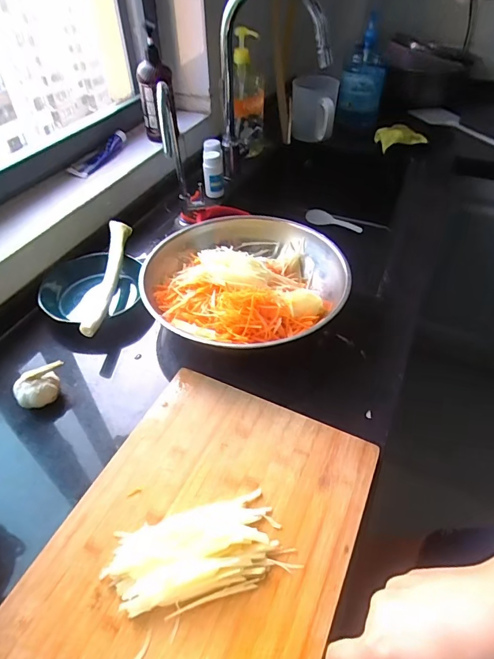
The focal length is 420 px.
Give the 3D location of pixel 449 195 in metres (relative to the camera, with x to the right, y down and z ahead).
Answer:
(0.554, -0.367, 1.137)

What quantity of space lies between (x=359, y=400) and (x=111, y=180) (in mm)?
631

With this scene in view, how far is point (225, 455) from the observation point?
47.7 cm

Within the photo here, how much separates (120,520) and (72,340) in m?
0.310

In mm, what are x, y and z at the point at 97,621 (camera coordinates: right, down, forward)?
(-133, 259, 368)

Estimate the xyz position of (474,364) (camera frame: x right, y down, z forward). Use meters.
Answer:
(0.785, 0.121, 1.438)

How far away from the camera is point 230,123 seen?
2.979ft

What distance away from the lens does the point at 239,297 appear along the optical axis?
1.960 feet

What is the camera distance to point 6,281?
0.656m

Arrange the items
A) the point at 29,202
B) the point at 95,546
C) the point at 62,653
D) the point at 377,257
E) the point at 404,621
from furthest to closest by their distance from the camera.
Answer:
the point at 377,257
the point at 29,202
the point at 95,546
the point at 62,653
the point at 404,621

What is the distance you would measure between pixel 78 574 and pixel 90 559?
1.5cm

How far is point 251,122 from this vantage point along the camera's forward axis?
3.440ft

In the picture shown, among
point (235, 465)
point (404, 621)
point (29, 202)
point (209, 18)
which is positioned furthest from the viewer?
point (209, 18)

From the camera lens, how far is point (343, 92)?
1.215m

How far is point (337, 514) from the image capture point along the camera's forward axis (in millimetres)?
427

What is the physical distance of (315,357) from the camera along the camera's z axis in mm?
639

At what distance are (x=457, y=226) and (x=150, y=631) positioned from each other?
116.7 cm

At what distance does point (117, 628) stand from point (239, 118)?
1055 millimetres

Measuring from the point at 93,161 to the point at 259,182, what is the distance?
48.7cm

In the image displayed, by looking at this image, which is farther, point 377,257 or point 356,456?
point 377,257

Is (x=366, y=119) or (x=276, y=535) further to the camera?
(x=366, y=119)

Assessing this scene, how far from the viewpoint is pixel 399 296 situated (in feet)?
2.311
